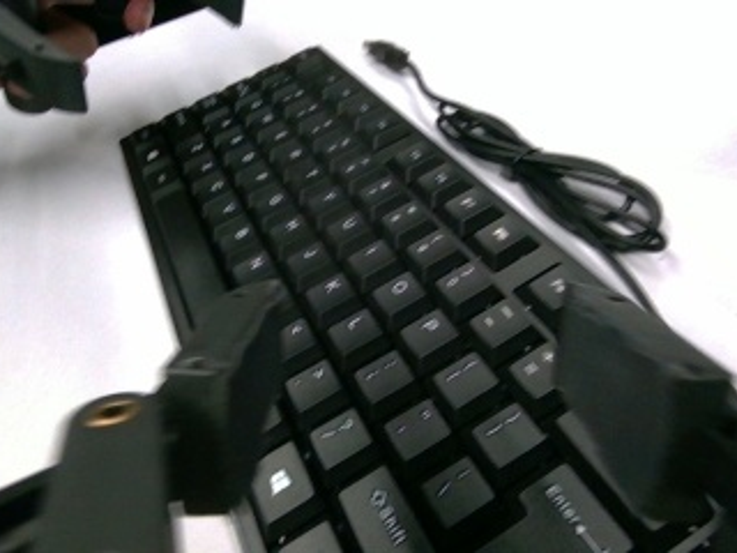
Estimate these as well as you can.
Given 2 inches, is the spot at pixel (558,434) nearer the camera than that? no
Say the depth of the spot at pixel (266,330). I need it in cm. about 8.4 centimetres
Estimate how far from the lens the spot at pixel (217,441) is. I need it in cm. about 6.6 centimetres
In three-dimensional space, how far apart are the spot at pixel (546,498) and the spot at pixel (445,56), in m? about 0.254 metres
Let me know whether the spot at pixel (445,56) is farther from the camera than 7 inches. yes
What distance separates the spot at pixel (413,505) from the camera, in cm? about 12.8 centimetres
